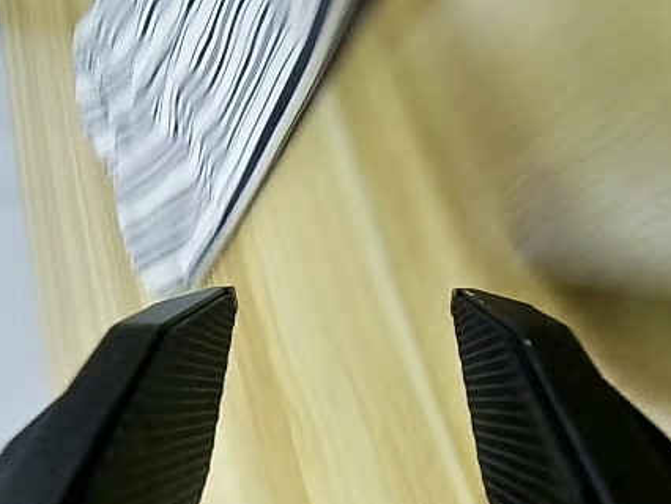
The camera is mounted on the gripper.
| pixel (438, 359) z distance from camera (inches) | 5 |
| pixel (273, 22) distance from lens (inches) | 7 |
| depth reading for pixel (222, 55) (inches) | 8 |
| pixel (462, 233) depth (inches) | 5 |
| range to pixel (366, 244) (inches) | 6 |
